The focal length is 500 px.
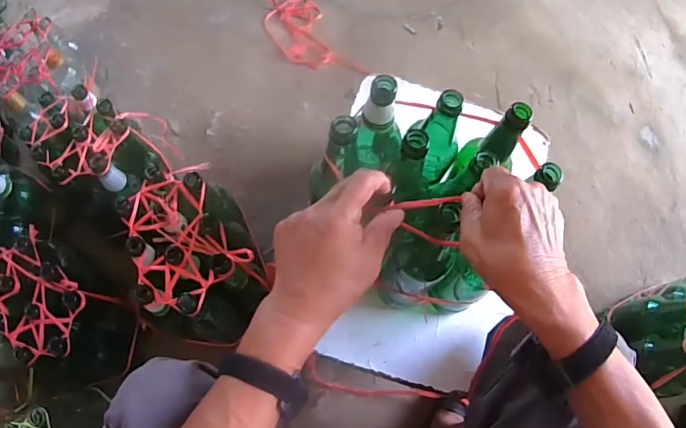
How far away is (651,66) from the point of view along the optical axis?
1.155 meters

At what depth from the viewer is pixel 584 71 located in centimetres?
111.5

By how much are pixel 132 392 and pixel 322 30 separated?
0.954m

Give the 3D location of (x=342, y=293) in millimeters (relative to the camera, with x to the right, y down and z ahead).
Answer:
(-1, 62, 387)

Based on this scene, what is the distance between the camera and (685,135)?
106.9 centimetres

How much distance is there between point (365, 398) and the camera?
0.808 metres

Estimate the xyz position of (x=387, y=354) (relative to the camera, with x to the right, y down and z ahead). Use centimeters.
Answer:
(5.9, 18.7, 64.0)

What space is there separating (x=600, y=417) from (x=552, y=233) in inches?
5.70

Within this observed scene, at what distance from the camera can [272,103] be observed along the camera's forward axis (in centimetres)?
103.1

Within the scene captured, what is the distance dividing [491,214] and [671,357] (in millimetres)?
591

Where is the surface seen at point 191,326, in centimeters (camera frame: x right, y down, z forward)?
(-22.9, 16.8, 71.1)

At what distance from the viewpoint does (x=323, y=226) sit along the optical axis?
1.288ft

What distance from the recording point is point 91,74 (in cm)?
95.0

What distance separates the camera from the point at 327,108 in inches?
40.45

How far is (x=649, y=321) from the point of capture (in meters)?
0.749
